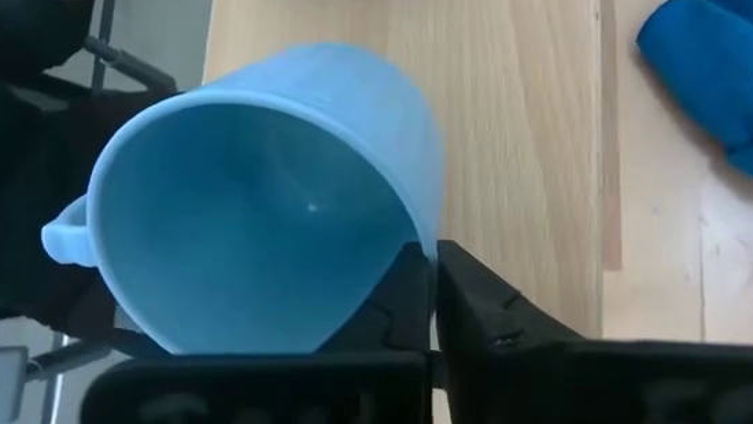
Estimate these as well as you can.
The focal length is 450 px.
hand lined up w/ the light blue mug at (253,194) to within 1.1 inches? Yes or no?
no
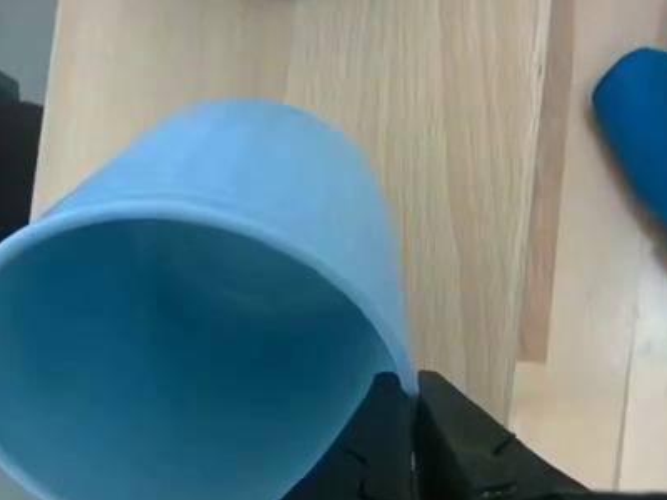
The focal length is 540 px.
hand lined up w/ the light blue mug at (177,315) to within 1.3 inches? Yes or no?
no
